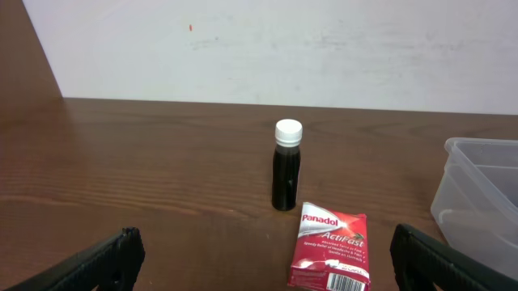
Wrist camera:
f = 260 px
Q1. Suppose the picture is drawn on a screen starting at its bottom row. Which shows up first, the white cap at pixel 288,126 or the red Panadol packet at pixel 329,263?
A1. the red Panadol packet

Q2. Which side of the photo, bottom or top, should a crop start from so that the white cap at pixel 288,126 disappears before the red Panadol packet at pixel 329,263?
A2. top

